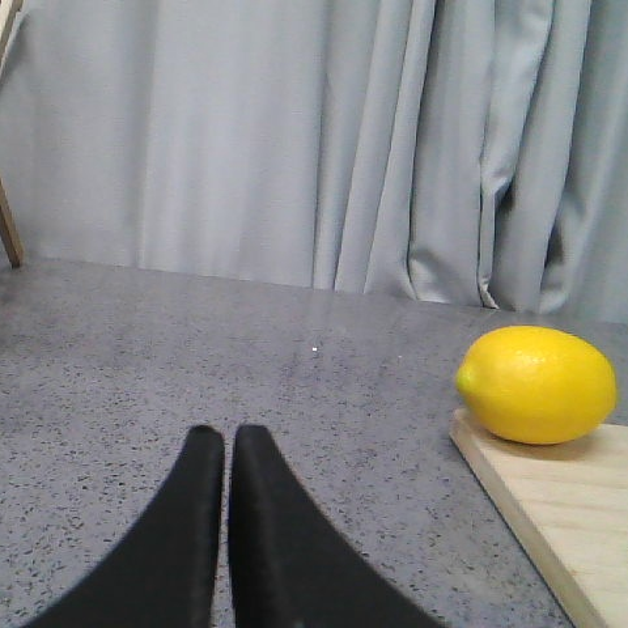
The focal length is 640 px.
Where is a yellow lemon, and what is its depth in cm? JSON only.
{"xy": [539, 382], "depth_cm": 33.5}
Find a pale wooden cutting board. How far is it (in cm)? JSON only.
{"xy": [582, 512], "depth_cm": 30.2}
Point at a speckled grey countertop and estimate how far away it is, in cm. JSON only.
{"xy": [139, 394], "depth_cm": 41.1}
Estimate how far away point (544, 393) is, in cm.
33.4
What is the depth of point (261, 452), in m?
0.10
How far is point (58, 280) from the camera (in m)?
0.64
